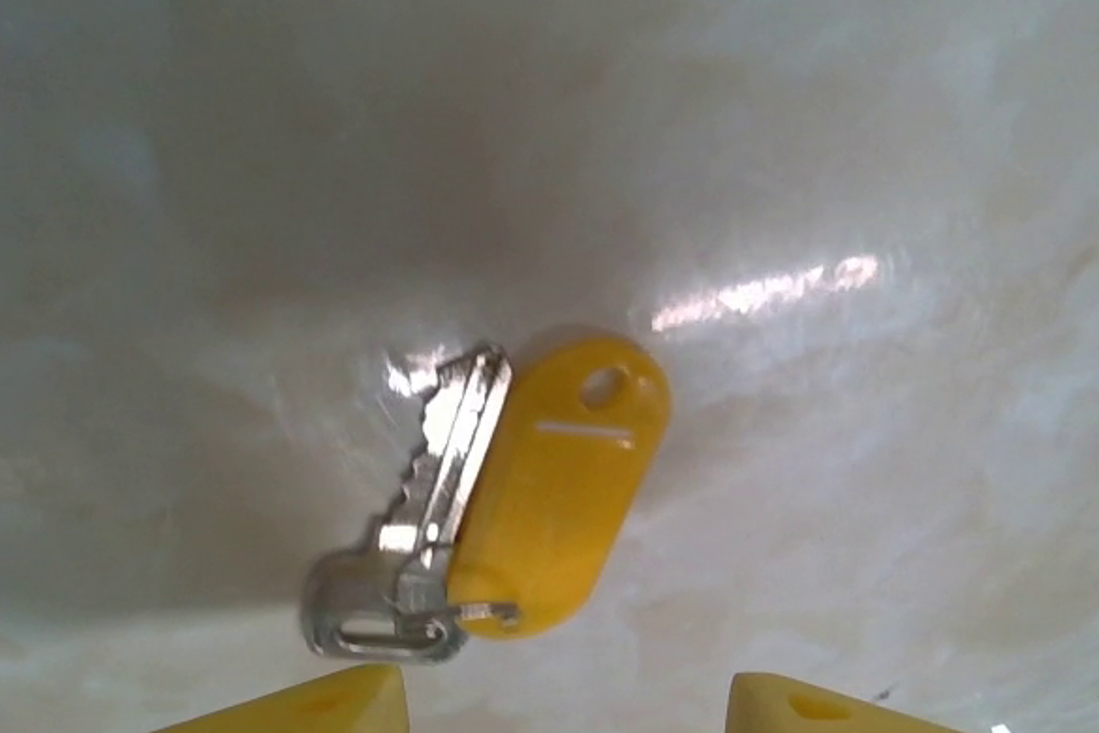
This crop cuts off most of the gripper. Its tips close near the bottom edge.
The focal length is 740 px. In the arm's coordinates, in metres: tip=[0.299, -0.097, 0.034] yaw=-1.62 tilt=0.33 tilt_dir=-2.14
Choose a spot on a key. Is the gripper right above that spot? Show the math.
Key: pixel (434, 495)
Where the gripper would land: (533, 598)
Gap right in the picture: about -0.012 m
Gap up in the picture: about 0.020 m
Picture right, in the arm's axes = (cos(yaw), sin(yaw)) = (cos(-1.62), sin(-1.62)) = (-0.049, -0.999)
Picture up, in the arm's axes = (-sin(yaw), cos(yaw)) = (0.999, -0.049)
Move = gap right * picture right + gap up * picture up = -0.012 * (-0.049, -0.999) + 0.020 * (0.999, -0.049) = (0.021, 0.011) m
Goal = tip + move = (0.299, -0.097) + (0.021, 0.011) = (0.320, -0.086) m
Length of the move = sqrt(0.021^2 + 0.011^2) = 0.024 m
Lined up (within 0.02 m)? 0.024 >= 0.02, so no
